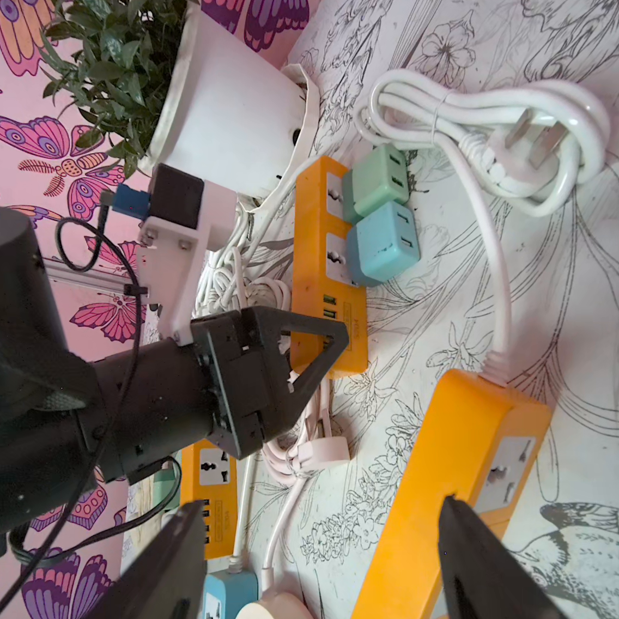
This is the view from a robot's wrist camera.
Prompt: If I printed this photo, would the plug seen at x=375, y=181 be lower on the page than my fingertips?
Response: no

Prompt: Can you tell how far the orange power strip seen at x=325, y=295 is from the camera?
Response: 10.0 inches

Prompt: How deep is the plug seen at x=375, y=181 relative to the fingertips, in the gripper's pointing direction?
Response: 8.3 inches

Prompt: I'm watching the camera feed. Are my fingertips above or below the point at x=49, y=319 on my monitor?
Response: below

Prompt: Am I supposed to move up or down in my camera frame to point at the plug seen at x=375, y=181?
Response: up

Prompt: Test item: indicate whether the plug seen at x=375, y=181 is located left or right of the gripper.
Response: right

